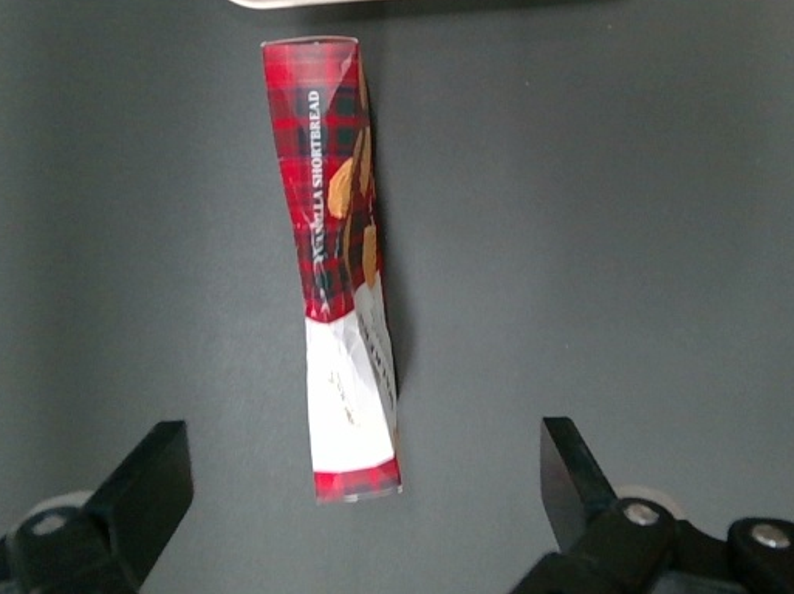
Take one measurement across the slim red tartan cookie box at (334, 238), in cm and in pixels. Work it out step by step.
Actual size ≈ 20.9 cm
Edges: (310, 37), (366, 498)
Size in the image = √((366 − 310)² + (498 − 37)²) = 464 px
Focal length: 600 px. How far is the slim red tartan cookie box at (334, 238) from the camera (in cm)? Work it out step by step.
Depth = focal length × actual size ÷ size in the image = 600 × 20.9 ÷ 464 = 27.0 cm
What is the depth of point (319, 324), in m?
0.258
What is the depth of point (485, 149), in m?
0.363
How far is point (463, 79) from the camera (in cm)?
35.6
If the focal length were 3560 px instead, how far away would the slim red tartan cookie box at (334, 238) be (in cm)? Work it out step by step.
Depth = focal length × actual size ÷ size in the image = 3560 × 20.9 ÷ 464 = 160.4 cm
